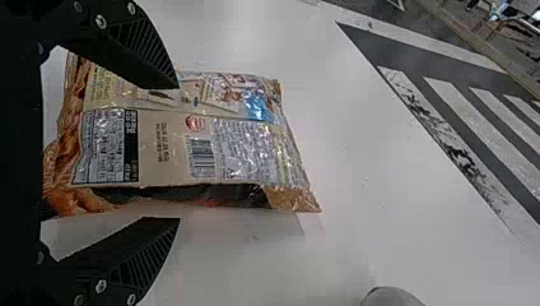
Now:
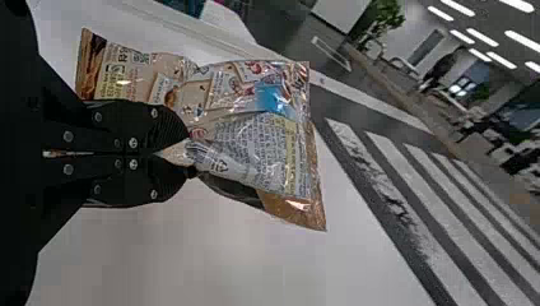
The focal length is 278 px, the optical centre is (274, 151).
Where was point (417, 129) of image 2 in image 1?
[485, 69]
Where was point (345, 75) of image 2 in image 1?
[398, 16]
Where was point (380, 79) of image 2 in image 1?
[440, 15]
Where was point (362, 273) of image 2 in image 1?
[444, 224]
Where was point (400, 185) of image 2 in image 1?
[465, 133]
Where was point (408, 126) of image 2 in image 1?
[474, 67]
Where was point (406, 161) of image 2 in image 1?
[472, 106]
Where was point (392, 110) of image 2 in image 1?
[455, 50]
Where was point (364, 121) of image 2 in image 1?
[421, 66]
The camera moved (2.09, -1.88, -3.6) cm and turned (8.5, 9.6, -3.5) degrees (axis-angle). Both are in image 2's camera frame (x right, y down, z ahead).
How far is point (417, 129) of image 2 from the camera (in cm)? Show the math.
Same point in image 1: (485, 69)
Lens distortion: small
With the camera's turn undone = (485, 69) rotated by (-8.5, -9.6, 3.5) degrees = (418, 128)
Disparity in x = 418 - 417 = 1 px, too small to triangulate
Depth by eye ≈ 531.1 cm
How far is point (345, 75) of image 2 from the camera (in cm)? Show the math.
Same point in image 1: (398, 16)
Lens distortion: small
With the camera's turn undone = (398, 16) rotated by (-8.5, -9.6, 3.5) degrees = (346, 75)
Disparity in x = 346 - 345 = 1 px, too small to triangulate
Depth by eye ≈ 536.2 cm
